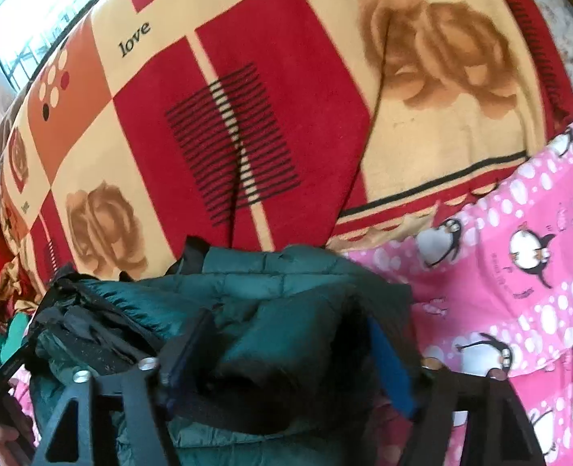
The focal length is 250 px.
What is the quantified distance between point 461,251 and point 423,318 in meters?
0.067

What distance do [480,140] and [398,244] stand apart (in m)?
0.140

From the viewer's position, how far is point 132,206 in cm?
27.7

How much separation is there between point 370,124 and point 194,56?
19.6 cm

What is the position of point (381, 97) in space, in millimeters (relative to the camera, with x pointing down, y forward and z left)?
(-132, 203, -91)

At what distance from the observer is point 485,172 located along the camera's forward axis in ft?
0.582

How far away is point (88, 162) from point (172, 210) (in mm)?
174

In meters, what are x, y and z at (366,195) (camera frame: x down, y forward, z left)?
(-0.035, 0.225, -0.075)

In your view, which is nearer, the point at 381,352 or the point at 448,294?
the point at 381,352

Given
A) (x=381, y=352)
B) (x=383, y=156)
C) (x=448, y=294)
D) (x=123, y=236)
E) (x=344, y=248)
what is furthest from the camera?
(x=123, y=236)

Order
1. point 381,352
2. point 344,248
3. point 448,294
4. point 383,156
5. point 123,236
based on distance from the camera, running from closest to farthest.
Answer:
1. point 381,352
2. point 448,294
3. point 383,156
4. point 344,248
5. point 123,236

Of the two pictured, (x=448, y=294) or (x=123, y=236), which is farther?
(x=123, y=236)

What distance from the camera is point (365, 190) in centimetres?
22.4

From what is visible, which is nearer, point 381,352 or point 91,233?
point 381,352

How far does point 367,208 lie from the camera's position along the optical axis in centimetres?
22.7

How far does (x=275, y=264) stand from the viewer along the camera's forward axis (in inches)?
8.59

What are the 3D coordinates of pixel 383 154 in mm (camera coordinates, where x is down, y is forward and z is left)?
(-74, 212, -90)

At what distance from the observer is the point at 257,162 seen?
9.31 inches

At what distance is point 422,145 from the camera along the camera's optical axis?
0.663ft

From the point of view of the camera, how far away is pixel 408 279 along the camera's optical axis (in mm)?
202

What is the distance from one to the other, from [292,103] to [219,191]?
11.5 centimetres

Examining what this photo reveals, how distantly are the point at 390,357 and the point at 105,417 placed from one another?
11.1cm

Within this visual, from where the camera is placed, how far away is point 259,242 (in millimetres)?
258
